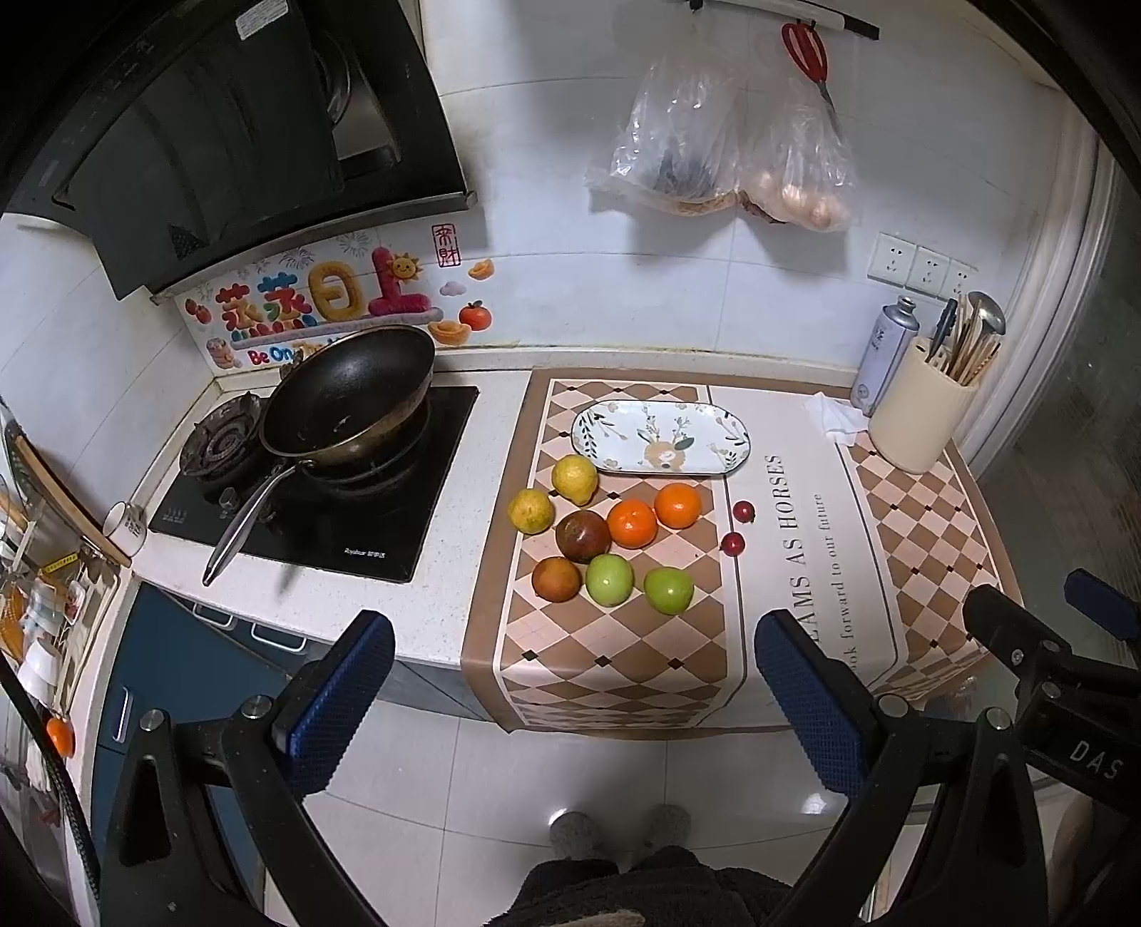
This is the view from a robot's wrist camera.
Estimate the orange seen at 632,523's real width, not how big it looks in the image. Report lengths in m.
0.063 meters
Tell me how long the plate seen at 624,436 is, end to end. Report lengths in m.
0.277 meters
Compute the depth of the plate seen at 624,436 in camera coordinates. Report lengths in m.
0.675 meters
depth of the orange seen at 632,523
Report lengths in m.
0.532 meters
